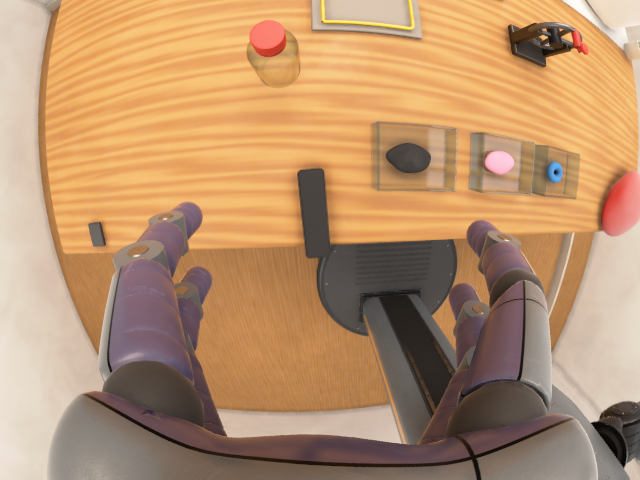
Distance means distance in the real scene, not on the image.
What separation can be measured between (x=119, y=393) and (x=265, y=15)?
1.542 feet

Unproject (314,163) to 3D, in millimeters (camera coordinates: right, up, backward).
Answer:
(-8, 115, -389)

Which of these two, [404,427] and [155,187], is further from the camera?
[404,427]

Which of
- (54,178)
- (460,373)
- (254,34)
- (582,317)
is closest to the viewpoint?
(460,373)

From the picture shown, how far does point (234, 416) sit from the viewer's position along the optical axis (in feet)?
5.061

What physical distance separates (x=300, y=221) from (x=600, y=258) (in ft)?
7.742

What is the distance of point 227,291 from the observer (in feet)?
4.185

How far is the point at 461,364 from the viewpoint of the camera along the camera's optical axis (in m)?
0.099

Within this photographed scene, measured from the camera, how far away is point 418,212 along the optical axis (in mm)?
420

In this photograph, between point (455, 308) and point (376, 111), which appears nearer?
point (455, 308)

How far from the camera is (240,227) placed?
41.5 cm

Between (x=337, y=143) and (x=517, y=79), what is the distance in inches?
15.33

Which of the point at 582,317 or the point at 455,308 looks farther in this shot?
the point at 582,317

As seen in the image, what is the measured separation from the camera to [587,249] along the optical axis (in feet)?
4.377

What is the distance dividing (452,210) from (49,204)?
2.066 metres

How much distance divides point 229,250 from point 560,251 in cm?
209.9

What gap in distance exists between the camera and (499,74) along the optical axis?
34.1 cm

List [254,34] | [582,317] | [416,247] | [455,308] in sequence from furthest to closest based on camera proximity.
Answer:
[582,317] > [416,247] > [254,34] > [455,308]

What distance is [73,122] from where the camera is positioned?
0.326m

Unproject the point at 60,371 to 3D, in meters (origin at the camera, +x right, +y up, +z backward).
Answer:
(-1.739, -0.881, -1.002)

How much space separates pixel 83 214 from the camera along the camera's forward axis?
38.8cm

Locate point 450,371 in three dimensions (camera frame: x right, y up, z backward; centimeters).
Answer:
(35.0, -35.3, -59.3)

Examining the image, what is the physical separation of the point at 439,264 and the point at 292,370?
1.060 m
